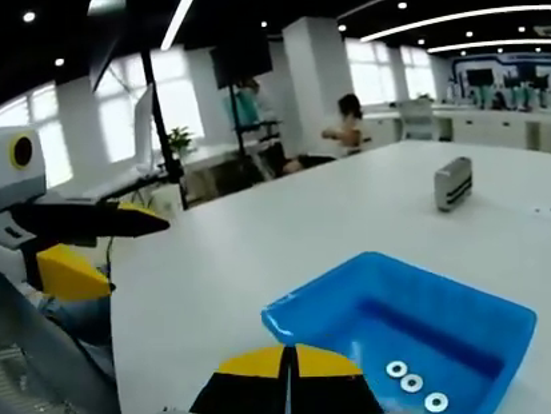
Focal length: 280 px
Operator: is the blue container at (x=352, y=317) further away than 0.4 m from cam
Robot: No.
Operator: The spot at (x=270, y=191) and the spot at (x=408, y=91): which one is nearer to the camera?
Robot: The spot at (x=270, y=191) is in front.
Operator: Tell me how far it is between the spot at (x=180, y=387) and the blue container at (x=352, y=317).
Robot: Approximately 0.165 m.
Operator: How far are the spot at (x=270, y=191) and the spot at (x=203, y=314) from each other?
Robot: Around 0.473 m, point to point.
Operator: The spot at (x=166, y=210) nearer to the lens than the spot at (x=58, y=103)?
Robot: Yes.
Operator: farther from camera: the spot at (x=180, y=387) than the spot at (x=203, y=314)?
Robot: No.
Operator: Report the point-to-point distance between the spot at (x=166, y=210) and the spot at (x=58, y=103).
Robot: 4.330 m
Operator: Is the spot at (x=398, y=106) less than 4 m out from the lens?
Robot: Yes.
